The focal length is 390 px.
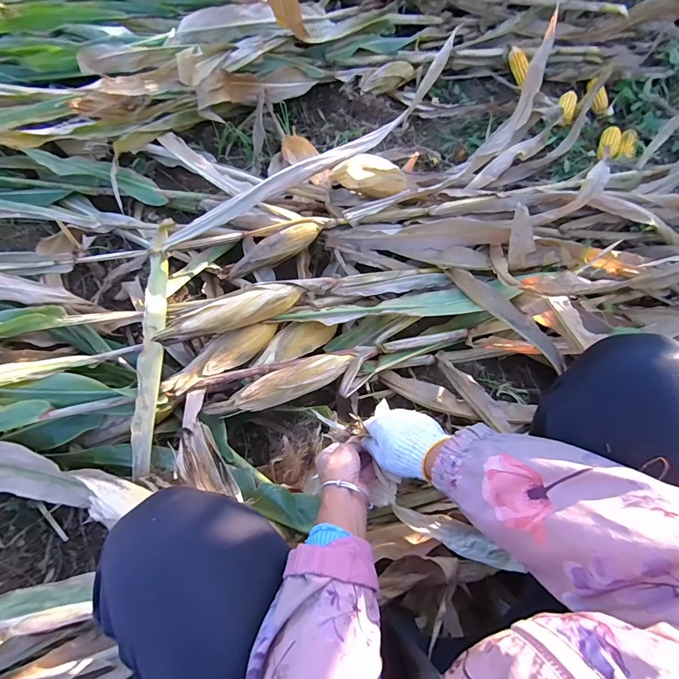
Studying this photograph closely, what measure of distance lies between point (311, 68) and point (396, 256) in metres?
0.687

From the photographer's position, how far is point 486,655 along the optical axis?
233mm

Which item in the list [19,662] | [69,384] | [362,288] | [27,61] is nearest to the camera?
[19,662]

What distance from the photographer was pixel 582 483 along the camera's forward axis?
305 millimetres

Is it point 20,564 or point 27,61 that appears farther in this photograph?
point 27,61

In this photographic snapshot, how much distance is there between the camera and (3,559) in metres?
0.664

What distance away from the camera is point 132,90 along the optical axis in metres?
0.832

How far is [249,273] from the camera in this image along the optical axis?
0.881 m

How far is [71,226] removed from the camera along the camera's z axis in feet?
2.765

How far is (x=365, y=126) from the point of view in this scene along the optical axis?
3.633 ft

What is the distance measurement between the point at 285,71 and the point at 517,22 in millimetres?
824

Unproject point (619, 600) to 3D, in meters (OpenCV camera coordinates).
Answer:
(0.193, 0.180, 0.266)

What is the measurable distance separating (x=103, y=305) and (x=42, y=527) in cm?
45.1

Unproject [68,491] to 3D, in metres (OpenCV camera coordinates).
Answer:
(-0.448, 0.252, 0.638)

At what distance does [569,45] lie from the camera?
1.275 metres

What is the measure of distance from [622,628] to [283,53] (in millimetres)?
1360

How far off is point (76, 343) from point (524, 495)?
86.1cm

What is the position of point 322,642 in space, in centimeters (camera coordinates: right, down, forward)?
(-1.3, 22.0, 28.0)

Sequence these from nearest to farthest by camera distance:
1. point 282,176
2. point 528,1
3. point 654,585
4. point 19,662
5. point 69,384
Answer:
1. point 654,585
2. point 19,662
3. point 69,384
4. point 282,176
5. point 528,1

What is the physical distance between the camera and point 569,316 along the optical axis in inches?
25.99

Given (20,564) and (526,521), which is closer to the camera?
(526,521)

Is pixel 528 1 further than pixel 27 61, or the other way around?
pixel 528 1

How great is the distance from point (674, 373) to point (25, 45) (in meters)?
1.594
